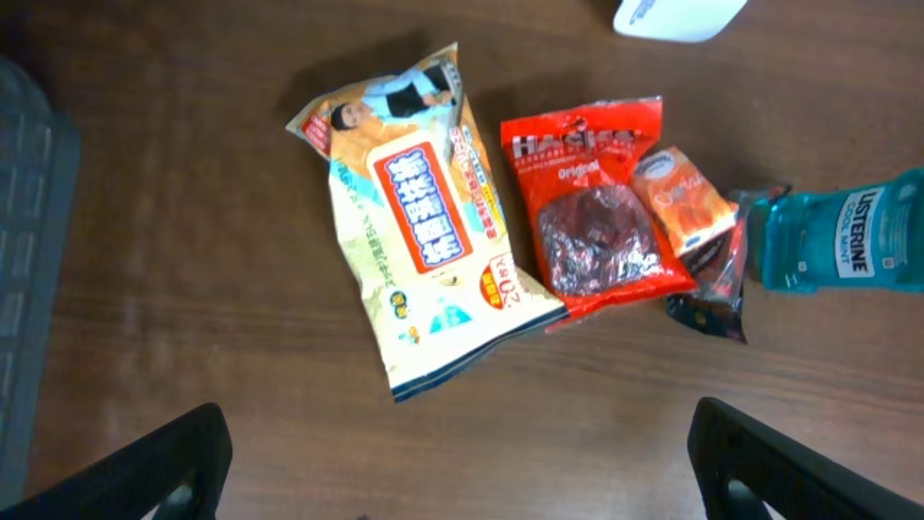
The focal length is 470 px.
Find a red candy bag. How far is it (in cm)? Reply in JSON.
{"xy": [575, 149], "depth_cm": 33.5}
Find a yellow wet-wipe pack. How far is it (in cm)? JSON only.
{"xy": [451, 298], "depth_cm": 32.9}
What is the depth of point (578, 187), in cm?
33.3
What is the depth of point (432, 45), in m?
0.369
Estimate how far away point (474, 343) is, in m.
0.334
